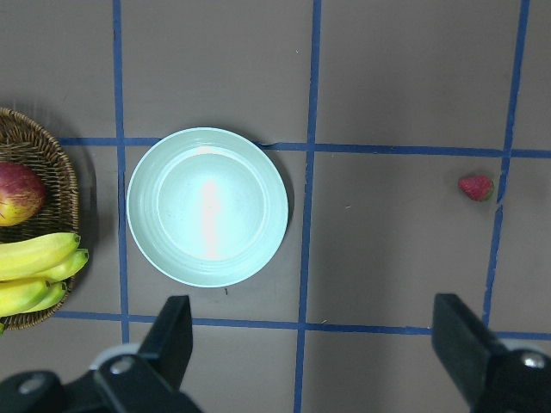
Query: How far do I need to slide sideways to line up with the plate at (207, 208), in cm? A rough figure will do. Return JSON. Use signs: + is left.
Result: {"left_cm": 11}
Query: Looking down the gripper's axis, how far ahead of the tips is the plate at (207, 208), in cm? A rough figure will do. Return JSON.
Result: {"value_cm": 35}
